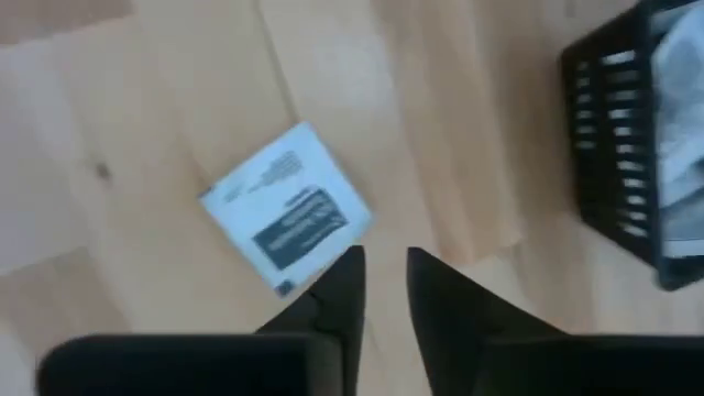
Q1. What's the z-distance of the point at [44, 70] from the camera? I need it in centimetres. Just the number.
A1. 12.5

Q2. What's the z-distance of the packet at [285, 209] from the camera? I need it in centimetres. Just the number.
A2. 15.1

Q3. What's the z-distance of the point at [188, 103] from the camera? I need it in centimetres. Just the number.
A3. 13.7

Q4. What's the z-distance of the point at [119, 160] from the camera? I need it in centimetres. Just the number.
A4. 13.5

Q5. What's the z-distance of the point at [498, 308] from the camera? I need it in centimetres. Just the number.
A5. 6.8

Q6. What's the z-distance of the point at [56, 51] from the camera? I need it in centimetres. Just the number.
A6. 12.5

